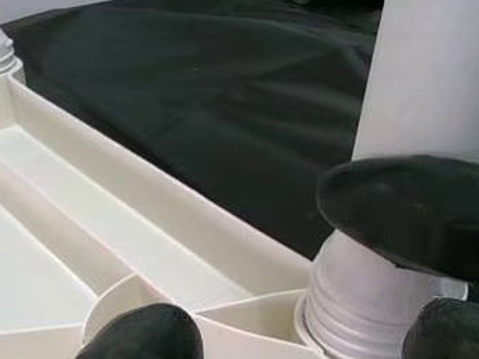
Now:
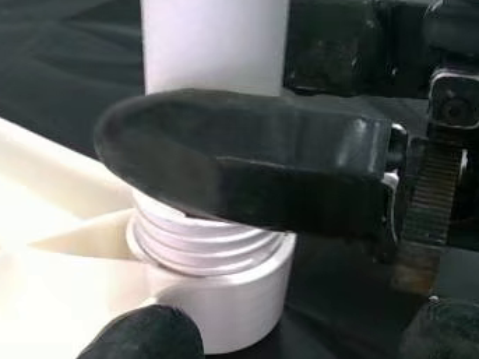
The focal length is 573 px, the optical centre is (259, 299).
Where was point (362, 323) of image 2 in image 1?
out of view
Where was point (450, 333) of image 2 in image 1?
on the gripper
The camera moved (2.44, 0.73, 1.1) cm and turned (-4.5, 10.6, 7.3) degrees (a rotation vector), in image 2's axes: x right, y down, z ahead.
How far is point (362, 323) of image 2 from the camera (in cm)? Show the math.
Same point in image 1: out of view, so can't triangulate
Depth by eye ≈ 17.8 cm
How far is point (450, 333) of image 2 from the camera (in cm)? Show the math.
Same point in image 1: it moves with the camera, so can't triangulate
Depth by eye ≈ 8.5 cm
